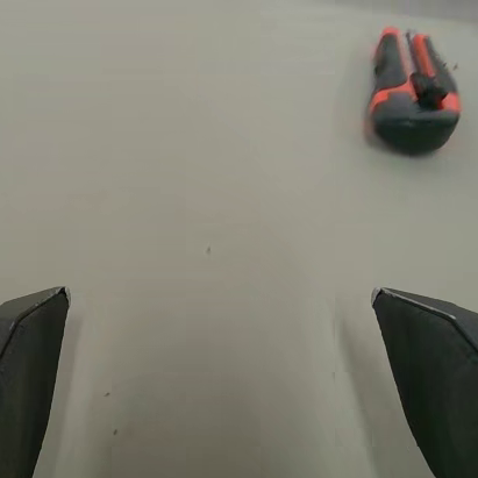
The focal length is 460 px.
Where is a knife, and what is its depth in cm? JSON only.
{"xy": [409, 105], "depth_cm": 19.3}
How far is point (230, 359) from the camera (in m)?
0.118
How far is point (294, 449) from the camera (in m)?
0.103
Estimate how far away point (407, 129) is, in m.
0.191
